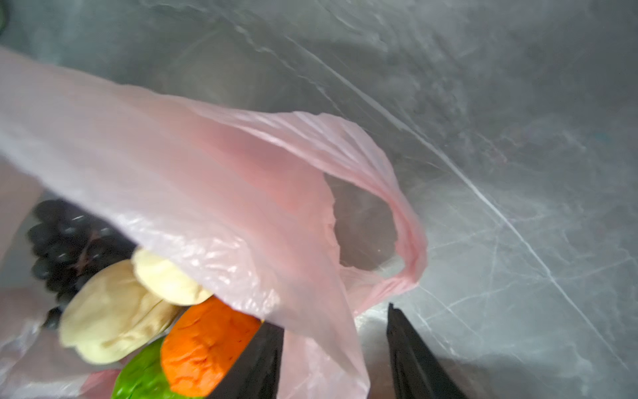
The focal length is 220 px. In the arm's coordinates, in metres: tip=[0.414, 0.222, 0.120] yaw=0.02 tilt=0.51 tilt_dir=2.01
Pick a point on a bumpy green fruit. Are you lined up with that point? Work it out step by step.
Bumpy green fruit: pixel (140, 383)
Going straight down, the gripper lands at: (355, 255)
Offset right in the image ≈ -0.158 m
Offset up in the image ≈ -0.086 m
Image right, in the arm's axes = (cos(yaw), sin(yaw)) = (cos(0.02), sin(0.02)) = (1.000, 0.020)
Image up, in the arm's axes = (-sin(yaw), cos(yaw)) = (-0.020, 1.000)
Move = offset right × image right + offset up × image up = -0.158 × (1.000, 0.020) + (-0.086) × (-0.020, 1.000) = (-0.156, -0.089) m
New position = tip + move = (0.414, 0.222) + (-0.156, -0.089) = (0.258, 0.133) m
Distance to move = √((-0.156)² + (-0.089)²) = 0.180 m
Lined up (within 0.02 m)? 0.180 ≥ 0.02, so no
